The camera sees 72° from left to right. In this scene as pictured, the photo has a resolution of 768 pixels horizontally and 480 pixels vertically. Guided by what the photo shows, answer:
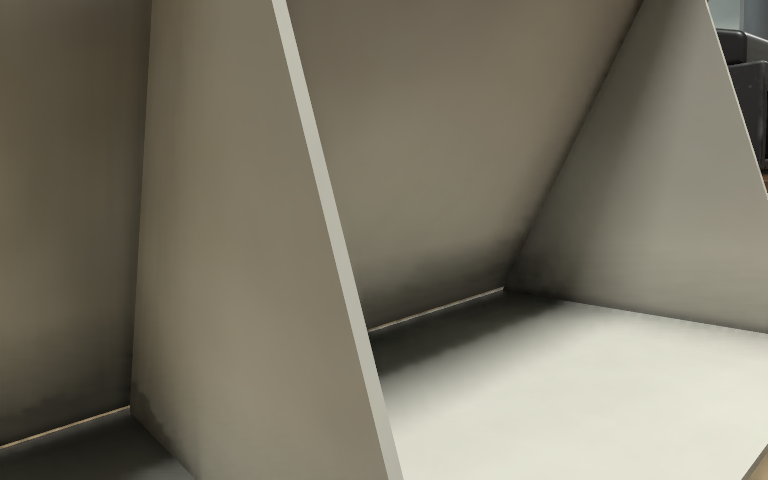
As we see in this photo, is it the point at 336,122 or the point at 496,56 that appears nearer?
the point at 336,122

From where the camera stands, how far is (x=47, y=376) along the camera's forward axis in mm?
188

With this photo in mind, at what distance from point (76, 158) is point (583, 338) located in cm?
23.6

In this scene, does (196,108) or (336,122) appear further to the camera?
(336,122)

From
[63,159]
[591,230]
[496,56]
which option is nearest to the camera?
[63,159]

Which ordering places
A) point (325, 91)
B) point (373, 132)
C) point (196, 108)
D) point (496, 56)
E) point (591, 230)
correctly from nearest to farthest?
point (196, 108) < point (325, 91) < point (373, 132) < point (496, 56) < point (591, 230)

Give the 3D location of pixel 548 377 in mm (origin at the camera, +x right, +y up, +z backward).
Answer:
(70, -59, -226)

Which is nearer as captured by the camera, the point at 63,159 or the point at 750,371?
the point at 63,159

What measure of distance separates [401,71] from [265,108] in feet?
0.39

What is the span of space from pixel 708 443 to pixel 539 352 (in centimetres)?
9.2

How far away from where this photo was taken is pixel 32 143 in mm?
143

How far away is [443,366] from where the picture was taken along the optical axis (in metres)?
0.24

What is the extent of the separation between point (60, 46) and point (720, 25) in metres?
6.29

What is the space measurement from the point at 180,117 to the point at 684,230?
261mm

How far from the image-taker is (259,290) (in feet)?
0.38

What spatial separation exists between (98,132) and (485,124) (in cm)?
17.5

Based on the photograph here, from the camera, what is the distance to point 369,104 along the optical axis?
20.9 centimetres

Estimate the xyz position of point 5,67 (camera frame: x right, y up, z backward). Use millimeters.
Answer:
(-93, 42, -130)

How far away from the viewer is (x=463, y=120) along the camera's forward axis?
0.25 meters

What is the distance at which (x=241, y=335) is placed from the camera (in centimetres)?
12.5

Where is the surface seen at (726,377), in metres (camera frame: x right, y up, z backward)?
(0.139, -0.056, -0.215)

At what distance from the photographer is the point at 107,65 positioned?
5.65 inches

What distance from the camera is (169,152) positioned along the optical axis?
5.68 inches
